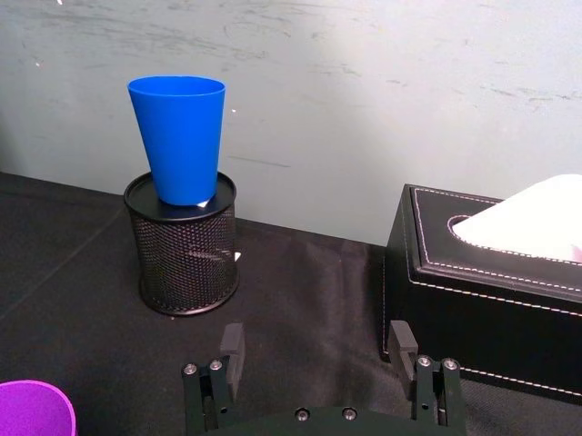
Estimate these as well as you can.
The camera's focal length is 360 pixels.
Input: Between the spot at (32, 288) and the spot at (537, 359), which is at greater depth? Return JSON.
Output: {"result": "spot at (32, 288)"}
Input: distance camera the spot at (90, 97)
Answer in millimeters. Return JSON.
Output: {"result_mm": 700}
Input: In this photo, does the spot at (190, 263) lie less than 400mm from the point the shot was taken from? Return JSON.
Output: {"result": true}
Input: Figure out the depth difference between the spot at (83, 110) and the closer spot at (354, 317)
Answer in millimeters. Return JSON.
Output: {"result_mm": 410}
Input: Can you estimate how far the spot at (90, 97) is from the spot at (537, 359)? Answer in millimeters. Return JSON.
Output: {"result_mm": 800}
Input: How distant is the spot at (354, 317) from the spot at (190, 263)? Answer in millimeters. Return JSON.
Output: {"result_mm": 146}
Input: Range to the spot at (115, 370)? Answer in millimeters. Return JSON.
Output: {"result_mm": 251}
